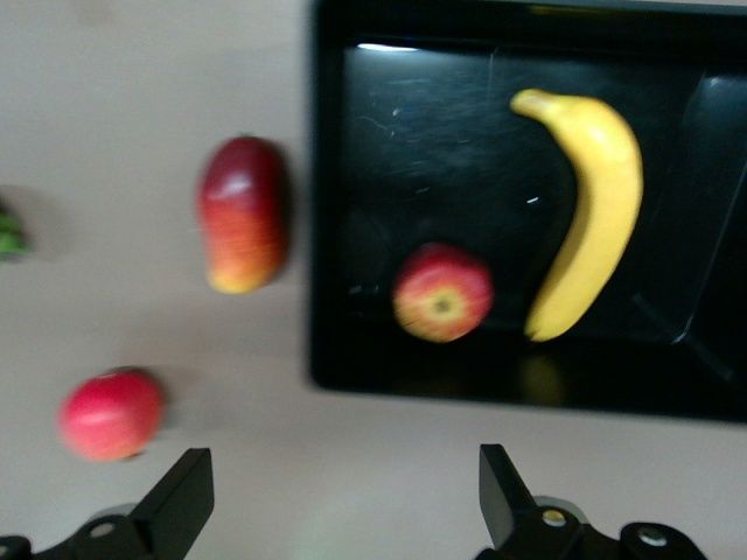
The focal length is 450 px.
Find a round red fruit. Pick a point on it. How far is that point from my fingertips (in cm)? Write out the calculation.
Where the fingertips would meet: pixel (348, 456), depth ~ 16.4 cm
Round red fruit: pixel (110, 414), depth ~ 38.1 cm
Forward = object depth - fingertip depth = 38.1 - 16.4 = 21.7 cm
Right of the fingertips ~ -21.6 cm
Down from the fingertips ~ 4.8 cm
Total distance = sqrt(forward**2 + right**2 + down**2) = sqrt(21.7**2 + (-21.6)**2 + 4.8**2) = 31.0 cm
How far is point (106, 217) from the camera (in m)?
0.381
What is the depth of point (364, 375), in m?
0.321
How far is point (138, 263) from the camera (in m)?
0.396
